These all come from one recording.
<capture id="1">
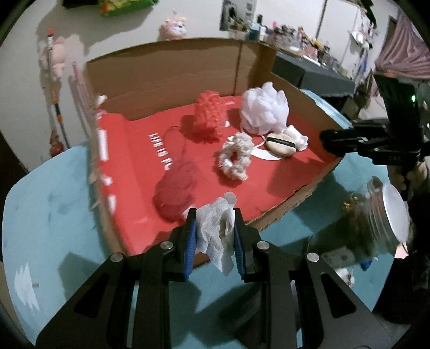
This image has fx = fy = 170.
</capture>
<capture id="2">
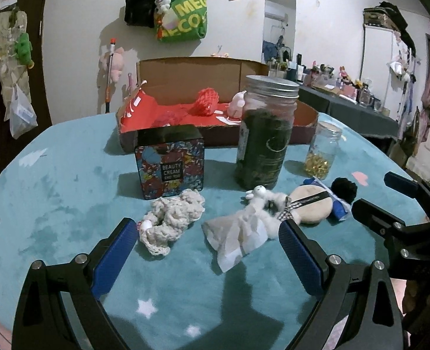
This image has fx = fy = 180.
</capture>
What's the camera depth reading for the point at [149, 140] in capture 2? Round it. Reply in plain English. Relative to the camera, the point at [149, 140] in capture 2 sits at a depth of 6 inches.
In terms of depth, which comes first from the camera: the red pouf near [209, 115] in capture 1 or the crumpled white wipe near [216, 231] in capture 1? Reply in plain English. For the red pouf near [209, 115] in capture 1 versus the crumpled white wipe near [216, 231] in capture 1, closer to the camera is the crumpled white wipe.
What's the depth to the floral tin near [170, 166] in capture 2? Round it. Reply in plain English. In camera coordinates, the floral tin near [170, 166] in capture 2 has a depth of 7 inches.
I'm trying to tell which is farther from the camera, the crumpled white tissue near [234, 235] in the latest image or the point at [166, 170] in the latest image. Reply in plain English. Of the crumpled white tissue near [234, 235] in the latest image and the point at [166, 170] in the latest image, the camera is farther from the point at [166, 170] in the latest image.
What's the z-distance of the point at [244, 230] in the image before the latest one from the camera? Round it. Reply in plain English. The point at [244, 230] in the image before the latest one appears at a camera distance of 4 inches.
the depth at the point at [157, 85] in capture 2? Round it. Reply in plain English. Looking through the camera, the point at [157, 85] in capture 2 is about 17 inches away.
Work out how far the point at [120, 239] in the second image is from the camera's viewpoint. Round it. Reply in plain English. The distance between the lens and the point at [120, 239] in the second image is 3 inches.
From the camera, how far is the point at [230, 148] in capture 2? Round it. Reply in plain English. The camera sees the point at [230, 148] in capture 2 at a depth of 12 inches.
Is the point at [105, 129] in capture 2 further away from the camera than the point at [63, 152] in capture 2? Yes.
